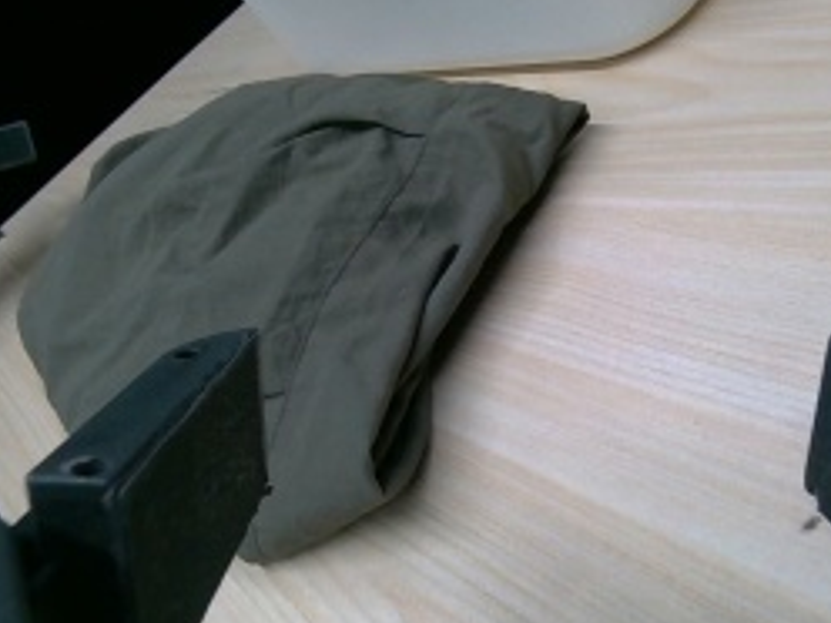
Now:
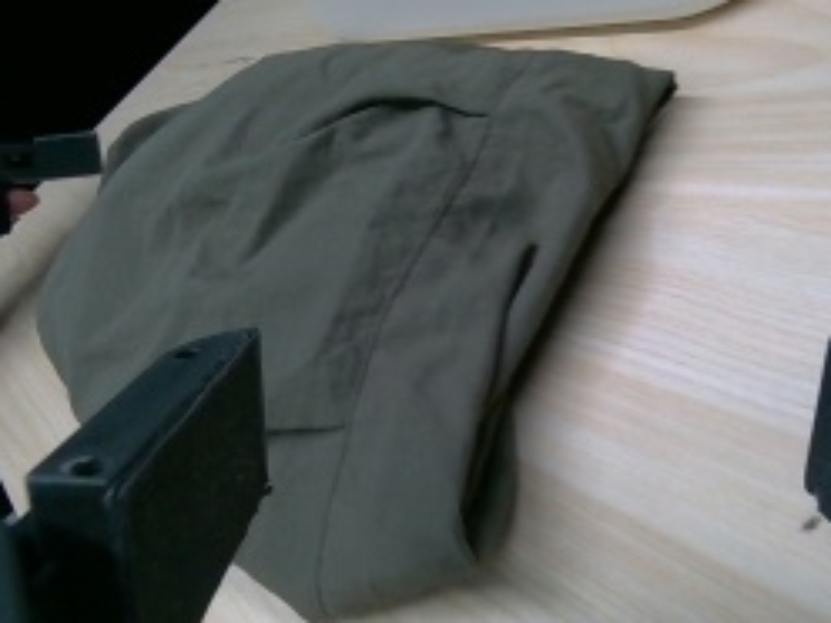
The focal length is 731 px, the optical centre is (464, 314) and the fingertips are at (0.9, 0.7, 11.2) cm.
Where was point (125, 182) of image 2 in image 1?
[106, 194]
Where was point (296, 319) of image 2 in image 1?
[247, 304]
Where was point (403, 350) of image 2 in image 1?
[337, 328]
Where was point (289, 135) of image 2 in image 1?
[253, 151]
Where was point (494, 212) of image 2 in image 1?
[424, 217]
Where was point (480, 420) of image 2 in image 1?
[397, 385]
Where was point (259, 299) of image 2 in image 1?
[217, 289]
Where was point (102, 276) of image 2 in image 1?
[77, 273]
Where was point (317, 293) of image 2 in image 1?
[266, 282]
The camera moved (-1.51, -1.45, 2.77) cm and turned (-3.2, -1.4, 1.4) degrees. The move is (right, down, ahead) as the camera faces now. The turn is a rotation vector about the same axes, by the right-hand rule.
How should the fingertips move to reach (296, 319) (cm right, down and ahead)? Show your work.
Match in image 1: (247, 304)
Lens distortion: small
Corrected for the turn = (247, 304) rotated by (3.2, 1.4, -1.4) degrees = (265, 268)
Parallax in y = 268 - 319 = -51 px
Pixels from centre = 268 - 314 = -46 px
Depth = (focal length · move down - pixels from centre · move ahead) / parallax = (731 · (-1.45) - (-46) · 2.77) / (-51) = (-1059.95 - (-127.42)) / (-51) = -932.53 / (-51) = 18.3 cm
Right of the camera = (x - centre x) · depth / focal length = (296 - 464) · 18.3 / 731 = -4.2 cm
Down from the camera = (y - centre y) · depth / focal length = (319 - 314) · 18.3 / 731 = 0.1 cm
Offset = (right, down, depth) - fingertips = (-4.2, 0.1, 18.3) - (0.9, 0.7, 11.2) = (-5.1, -0.6, 7.1) cm
Would the fingertips close on that exact spot? no
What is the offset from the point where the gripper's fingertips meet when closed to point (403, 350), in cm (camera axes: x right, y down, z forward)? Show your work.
Match in image 1: (337, 328)
Lens distortion: small
Corrected for the turn = (337, 328) rotated by (3.2, 1.4, -1.4) degrees = (355, 290)
Parallax in y = 290 - 350 = -60 px
Pixels from centre = 290 - 314 = -24 px
Depth = (focal length · move down - pixels from centre · move ahead) / parallax = (731 · (-1.45) - (-24) · 2.77) / (-60) = (-1059.95 - (-66.48)) / (-60) = -993.47 / (-60) = 16.6 cm
Right of the camera = (x - centre x) · depth / focal length = (403 - 464) · 16.6 / 731 = -1.4 cm
Down from the camera = (y - centre y) · depth / focal length = (350 - 314) · 16.6 / 731 = 0.8 cm
Offset = (right, down, depth) - fingertips = (-1.4, 0.8, 16.6) - (0.9, 0.7, 11.2) = (-2.3, 0.1, 5.4) cm
Would the fingertips close on that exact spot? no
